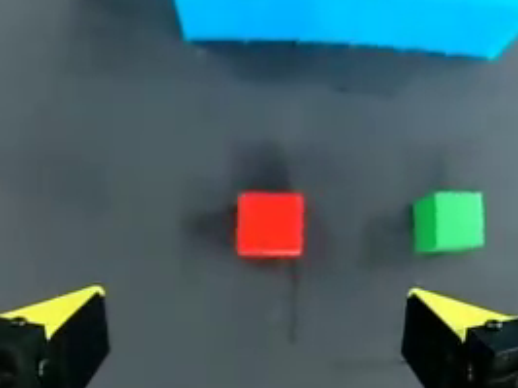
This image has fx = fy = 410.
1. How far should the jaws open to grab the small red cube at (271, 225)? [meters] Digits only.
0.033
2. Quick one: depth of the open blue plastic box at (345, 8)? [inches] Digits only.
8.7
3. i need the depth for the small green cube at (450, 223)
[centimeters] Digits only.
19.7
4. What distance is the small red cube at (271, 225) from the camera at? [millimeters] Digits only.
196
